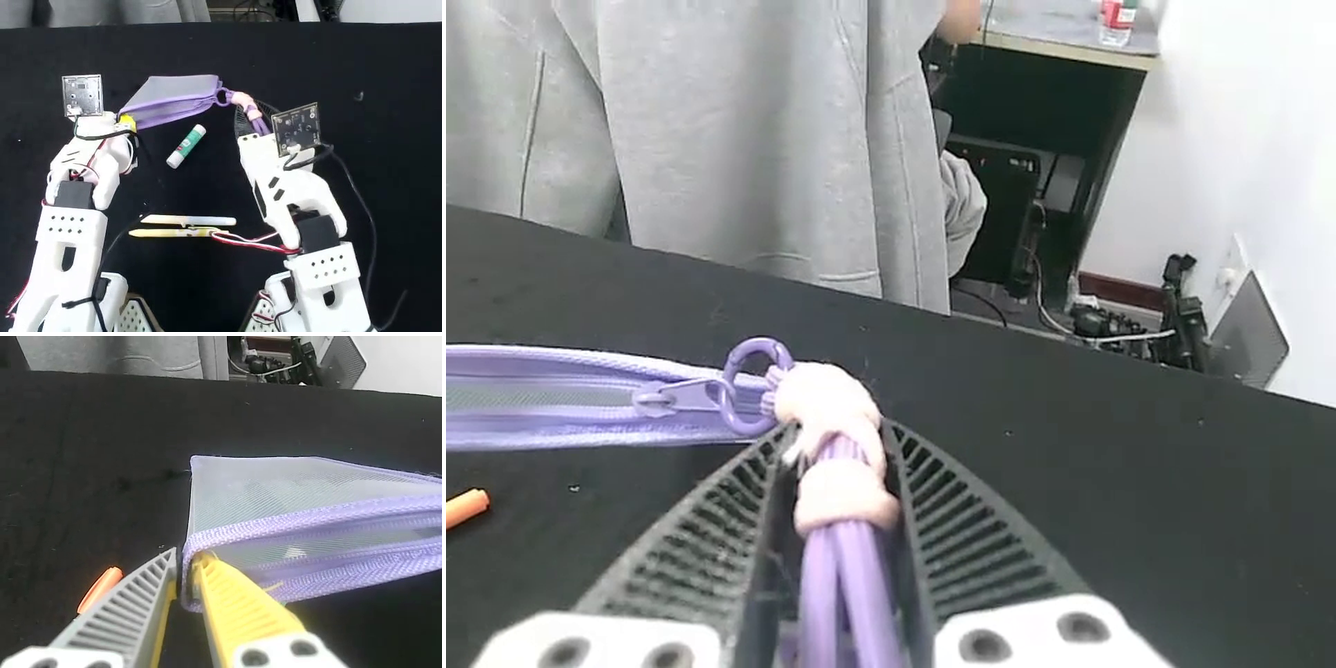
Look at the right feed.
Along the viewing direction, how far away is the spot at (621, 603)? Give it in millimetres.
79 millimetres

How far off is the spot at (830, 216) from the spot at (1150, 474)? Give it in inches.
16.1 inches

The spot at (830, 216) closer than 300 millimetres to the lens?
No

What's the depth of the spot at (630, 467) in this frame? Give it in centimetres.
33.4 centimetres

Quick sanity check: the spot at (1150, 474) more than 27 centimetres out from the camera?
Yes

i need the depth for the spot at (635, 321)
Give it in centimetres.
41.4 centimetres

